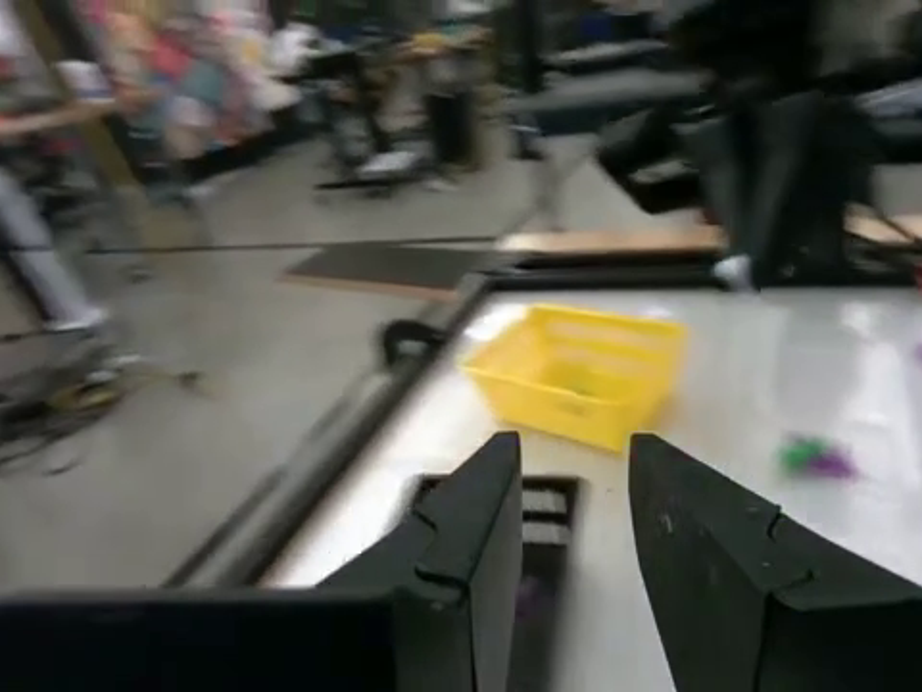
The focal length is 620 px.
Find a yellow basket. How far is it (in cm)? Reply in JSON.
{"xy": [577, 371], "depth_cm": 56.2}
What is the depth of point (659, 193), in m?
0.329
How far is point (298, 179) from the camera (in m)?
5.299
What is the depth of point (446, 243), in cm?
336.3
